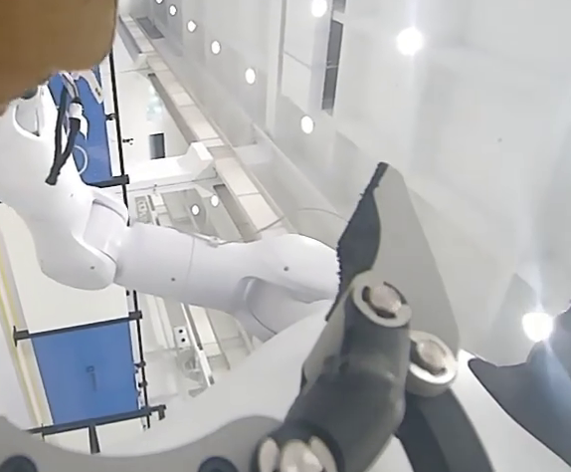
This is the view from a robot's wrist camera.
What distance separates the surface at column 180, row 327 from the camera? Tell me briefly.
About 18.6 feet.

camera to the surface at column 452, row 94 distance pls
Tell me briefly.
16.0 feet.

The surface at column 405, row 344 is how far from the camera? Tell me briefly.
Roughly 0.3 feet from the viewpoint.

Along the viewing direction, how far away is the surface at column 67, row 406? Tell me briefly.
Roughly 12.7 feet.

